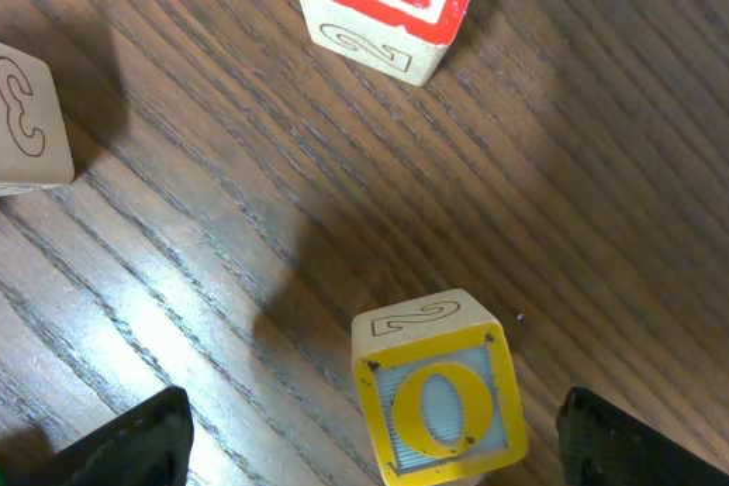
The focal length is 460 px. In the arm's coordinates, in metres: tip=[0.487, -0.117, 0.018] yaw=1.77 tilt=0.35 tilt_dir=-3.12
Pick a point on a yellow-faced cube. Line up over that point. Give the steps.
Yellow-faced cube: at (431, 358)
Going straight down, the gripper lands at: (366, 416)
Error right in the picture ≈ 0.012 m
Error up in the picture ≈ 0.014 m
Picture right, in the arm's axes = (cos(yaw), sin(yaw)) = (cos(1.77), sin(1.77)) = (-0.198, 0.980)
Picture up, in the arm's axes = (-sin(yaw), cos(yaw)) = (-0.980, -0.198)
Move = error right × picture right + error up × picture up = 0.012 × (-0.198, 0.980) + 0.014 × (-0.980, -0.198) = (-0.016, 0.009) m
New position = tip + move = (0.487, -0.117) + (-0.016, 0.009) = (0.471, -0.108) m
Distance to move = √((-0.016)² + 0.009²) = 0.018 m
Lined up to begin with (within 0.02 m)? 0.018 < 0.02, so yes
